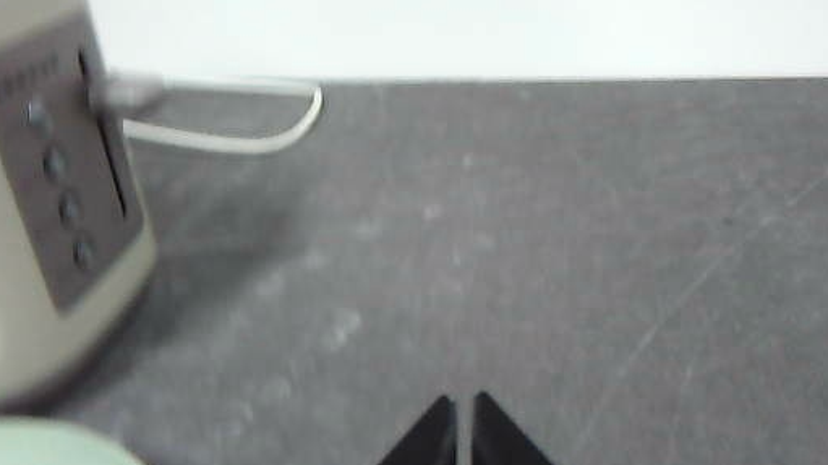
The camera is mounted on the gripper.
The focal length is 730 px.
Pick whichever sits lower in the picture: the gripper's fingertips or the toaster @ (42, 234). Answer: The gripper's fingertips
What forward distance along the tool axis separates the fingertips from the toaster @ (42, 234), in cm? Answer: 18 cm
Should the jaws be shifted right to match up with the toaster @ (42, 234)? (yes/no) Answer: No
